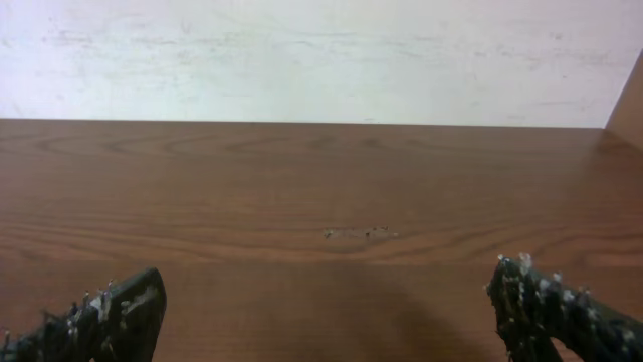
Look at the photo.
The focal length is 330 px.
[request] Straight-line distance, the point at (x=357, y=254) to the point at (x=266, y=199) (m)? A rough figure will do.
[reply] 0.14 m.
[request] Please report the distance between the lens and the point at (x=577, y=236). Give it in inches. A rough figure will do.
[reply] 14 in.
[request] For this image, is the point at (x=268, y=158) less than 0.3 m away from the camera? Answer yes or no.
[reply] No.
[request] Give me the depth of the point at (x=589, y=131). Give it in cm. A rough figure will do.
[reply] 60 cm.
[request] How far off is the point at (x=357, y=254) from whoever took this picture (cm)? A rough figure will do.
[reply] 33 cm.
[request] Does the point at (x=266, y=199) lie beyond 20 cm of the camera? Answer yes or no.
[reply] Yes.
